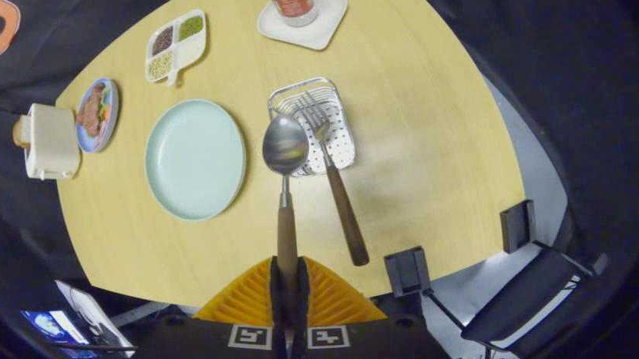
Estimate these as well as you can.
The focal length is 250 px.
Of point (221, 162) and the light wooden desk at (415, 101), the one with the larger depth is point (221, 162).
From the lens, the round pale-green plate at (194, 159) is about 363 mm away.
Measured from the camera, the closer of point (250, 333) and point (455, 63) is point (250, 333).
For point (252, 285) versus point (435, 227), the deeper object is point (435, 227).
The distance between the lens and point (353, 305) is 94 mm.
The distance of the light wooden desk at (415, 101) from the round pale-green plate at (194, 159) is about 348 mm.
